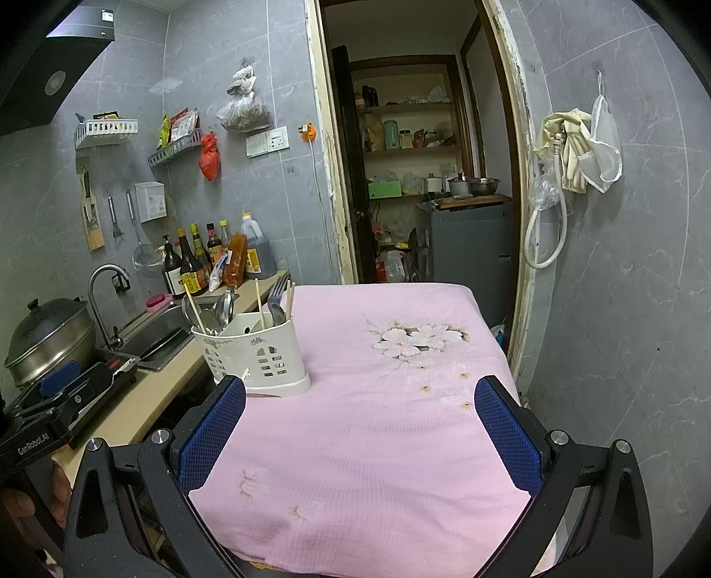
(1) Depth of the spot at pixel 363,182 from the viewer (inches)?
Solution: 67.9 in.
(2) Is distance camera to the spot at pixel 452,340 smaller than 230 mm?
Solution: No.
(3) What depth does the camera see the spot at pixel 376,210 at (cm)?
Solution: 211.9 cm.
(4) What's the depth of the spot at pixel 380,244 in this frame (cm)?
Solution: 221.4 cm.
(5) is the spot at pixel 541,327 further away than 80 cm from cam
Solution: Yes.
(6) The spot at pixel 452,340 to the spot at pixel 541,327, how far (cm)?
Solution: 78.2 cm.
